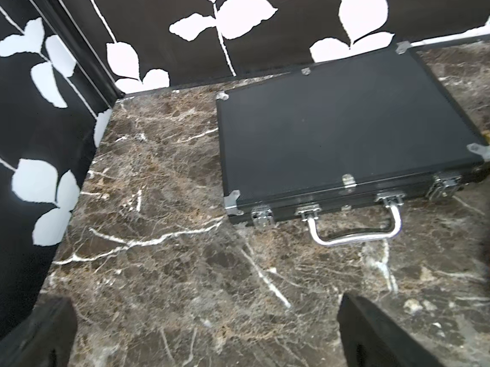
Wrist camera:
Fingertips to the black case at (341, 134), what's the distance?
That's about 329 millimetres.
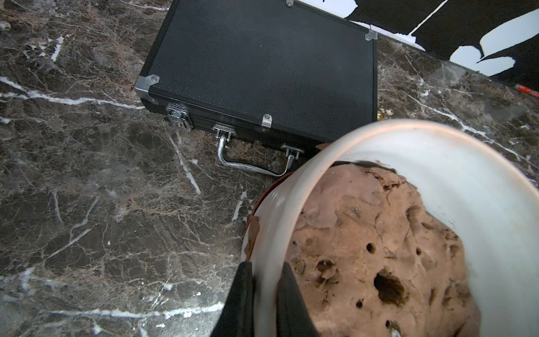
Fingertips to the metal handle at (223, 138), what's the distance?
That's about 179 millimetres.
